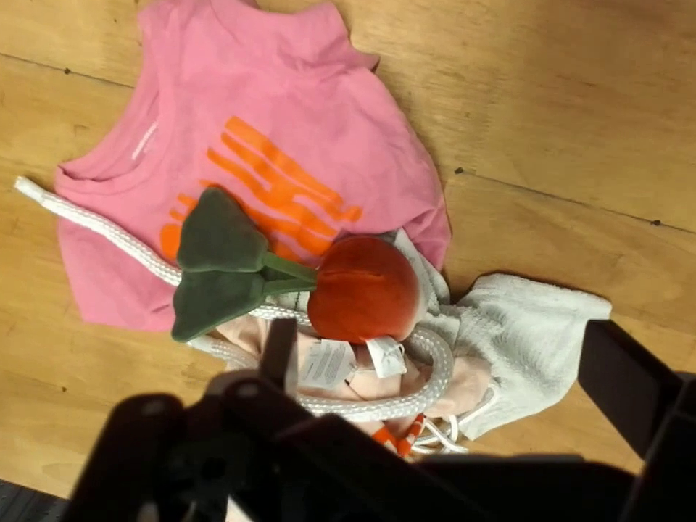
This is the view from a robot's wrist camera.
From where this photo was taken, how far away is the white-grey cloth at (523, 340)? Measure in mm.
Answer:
That's 412 mm.
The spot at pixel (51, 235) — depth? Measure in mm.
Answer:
The camera is 463 mm from the spot at pixel (51, 235).
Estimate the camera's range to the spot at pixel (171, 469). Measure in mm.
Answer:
The depth is 100 mm.
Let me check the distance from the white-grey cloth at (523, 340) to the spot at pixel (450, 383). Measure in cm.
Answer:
roughly 7.4 cm
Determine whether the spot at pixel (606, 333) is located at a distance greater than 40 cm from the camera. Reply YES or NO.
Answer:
NO.
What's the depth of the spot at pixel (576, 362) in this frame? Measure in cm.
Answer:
Depth: 41.2 cm.
